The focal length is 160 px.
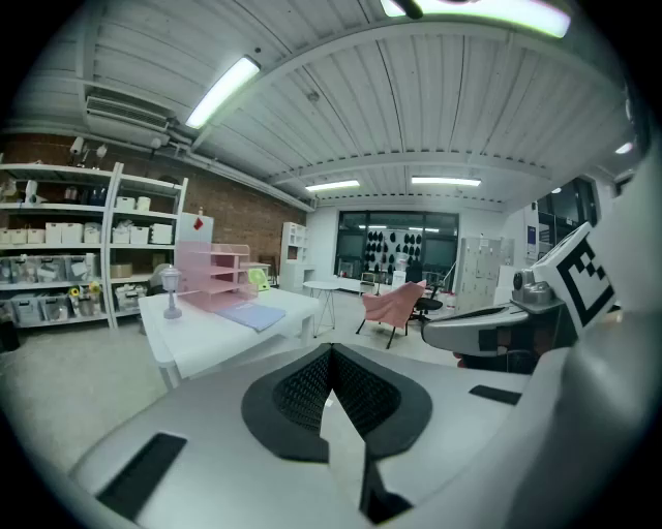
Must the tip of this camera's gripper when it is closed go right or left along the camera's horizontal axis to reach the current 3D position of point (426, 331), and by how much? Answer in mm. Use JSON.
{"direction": "right", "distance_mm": 90}

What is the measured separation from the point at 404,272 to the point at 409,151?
2.642m

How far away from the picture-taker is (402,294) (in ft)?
5.721

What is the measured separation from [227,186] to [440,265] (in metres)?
5.416

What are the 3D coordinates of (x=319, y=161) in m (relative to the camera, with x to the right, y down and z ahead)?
(-0.187, -2.075, 2.711)

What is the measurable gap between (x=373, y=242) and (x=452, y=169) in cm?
268.9

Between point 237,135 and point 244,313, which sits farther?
point 237,135

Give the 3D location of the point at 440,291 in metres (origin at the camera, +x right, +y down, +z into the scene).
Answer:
(2.639, 0.578, 3.231)

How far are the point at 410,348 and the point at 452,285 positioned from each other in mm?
2800

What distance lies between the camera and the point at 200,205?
90.14 inches

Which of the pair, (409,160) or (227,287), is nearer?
(227,287)

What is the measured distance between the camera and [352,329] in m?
2.206

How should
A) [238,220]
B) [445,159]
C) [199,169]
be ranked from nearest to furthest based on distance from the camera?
[445,159] → [199,169] → [238,220]

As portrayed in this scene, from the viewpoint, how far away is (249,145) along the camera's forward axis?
2.092 metres

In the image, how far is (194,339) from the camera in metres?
0.348

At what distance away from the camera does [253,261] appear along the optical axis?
3.570 m

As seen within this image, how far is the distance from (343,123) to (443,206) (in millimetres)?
3283

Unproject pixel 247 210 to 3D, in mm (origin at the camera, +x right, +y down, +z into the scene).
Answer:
(-1843, -1311, 3220)

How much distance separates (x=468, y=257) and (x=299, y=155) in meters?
4.076

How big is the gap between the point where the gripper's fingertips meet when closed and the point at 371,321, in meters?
2.616

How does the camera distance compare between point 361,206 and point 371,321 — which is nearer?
point 371,321

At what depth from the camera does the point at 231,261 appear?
80.3 cm

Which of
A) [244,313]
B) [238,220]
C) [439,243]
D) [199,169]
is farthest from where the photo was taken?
[439,243]

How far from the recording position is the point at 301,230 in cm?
454.3

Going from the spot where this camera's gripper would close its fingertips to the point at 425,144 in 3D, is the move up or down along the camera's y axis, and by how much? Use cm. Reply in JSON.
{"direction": "up", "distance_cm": 185.4}

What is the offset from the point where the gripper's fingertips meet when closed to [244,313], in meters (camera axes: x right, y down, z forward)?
(-0.346, 0.133, 0.464)

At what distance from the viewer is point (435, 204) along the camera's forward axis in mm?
3451
